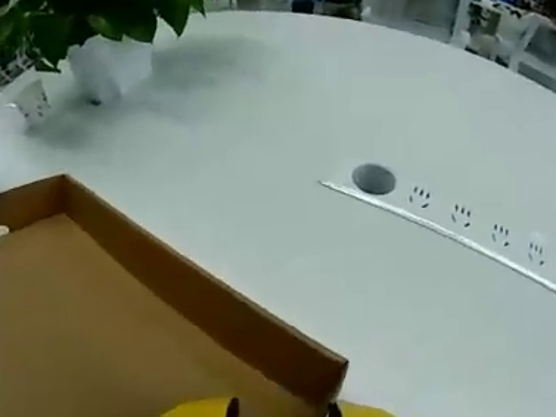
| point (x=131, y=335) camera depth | 0.17 meters. |
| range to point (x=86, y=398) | 0.12 meters. |
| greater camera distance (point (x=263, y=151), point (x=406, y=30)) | Point (x=406, y=30). |
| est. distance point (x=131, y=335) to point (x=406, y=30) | 1.72 meters. |
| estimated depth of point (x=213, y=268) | 0.23 meters. |
